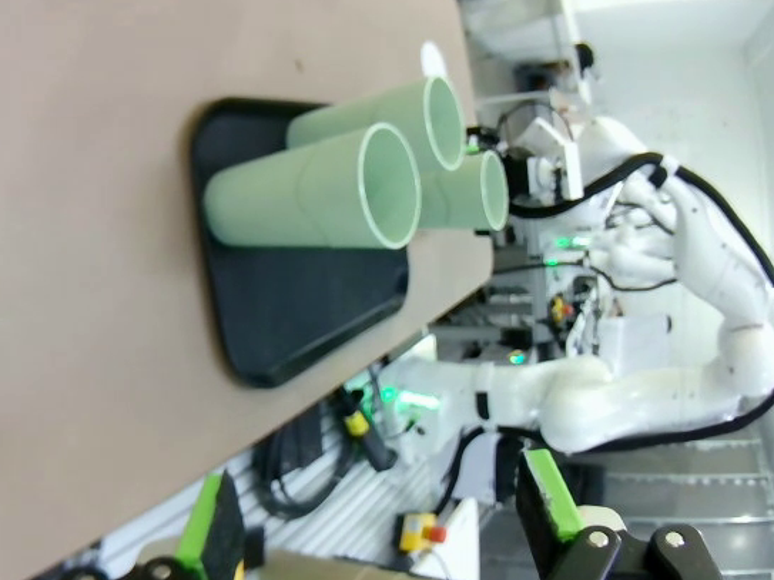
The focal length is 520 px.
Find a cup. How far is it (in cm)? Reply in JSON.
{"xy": [338, 191], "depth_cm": 32.8}
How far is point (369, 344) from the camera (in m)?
0.626
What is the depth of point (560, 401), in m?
0.766
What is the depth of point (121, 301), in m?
0.350
